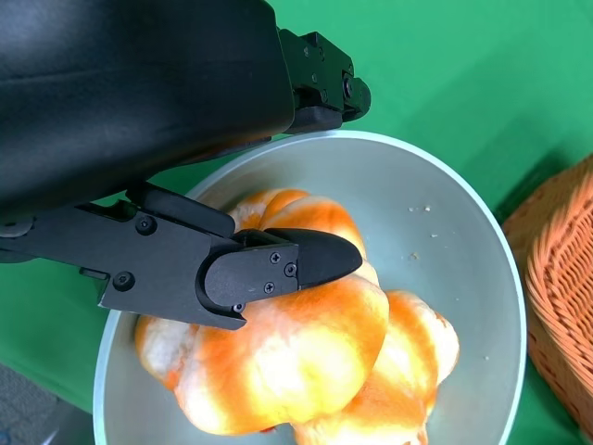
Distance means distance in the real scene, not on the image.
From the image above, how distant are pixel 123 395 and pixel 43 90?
135 mm

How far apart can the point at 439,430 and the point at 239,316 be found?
0.175 m

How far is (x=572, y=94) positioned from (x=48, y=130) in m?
0.426

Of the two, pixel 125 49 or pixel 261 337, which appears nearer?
pixel 125 49

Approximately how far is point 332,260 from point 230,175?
59mm

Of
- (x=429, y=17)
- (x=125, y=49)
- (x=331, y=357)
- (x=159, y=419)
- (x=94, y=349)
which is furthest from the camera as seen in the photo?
(x=429, y=17)

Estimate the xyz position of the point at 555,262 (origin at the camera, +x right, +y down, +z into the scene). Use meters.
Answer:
(0.146, 0.023, 0.206)

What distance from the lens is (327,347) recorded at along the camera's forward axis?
128mm

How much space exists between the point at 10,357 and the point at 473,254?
0.897ft

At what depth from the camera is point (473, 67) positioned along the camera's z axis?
1.000 feet

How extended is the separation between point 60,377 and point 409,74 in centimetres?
31.4

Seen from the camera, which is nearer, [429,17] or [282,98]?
[282,98]

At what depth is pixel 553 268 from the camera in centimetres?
20.6

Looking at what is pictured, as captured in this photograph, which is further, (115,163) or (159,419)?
(159,419)

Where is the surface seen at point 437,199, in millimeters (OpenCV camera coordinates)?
(78, -14, 210)

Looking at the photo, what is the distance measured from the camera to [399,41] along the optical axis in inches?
11.10

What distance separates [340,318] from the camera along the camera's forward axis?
0.435ft

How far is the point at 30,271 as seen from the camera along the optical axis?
202mm

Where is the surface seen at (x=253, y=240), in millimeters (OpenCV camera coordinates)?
(-16, 6, 121)

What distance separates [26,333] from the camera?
201 millimetres

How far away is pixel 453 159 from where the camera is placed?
0.974ft

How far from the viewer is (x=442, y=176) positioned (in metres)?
0.195

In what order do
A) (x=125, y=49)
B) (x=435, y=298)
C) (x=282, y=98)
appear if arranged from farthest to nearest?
(x=435, y=298), (x=282, y=98), (x=125, y=49)
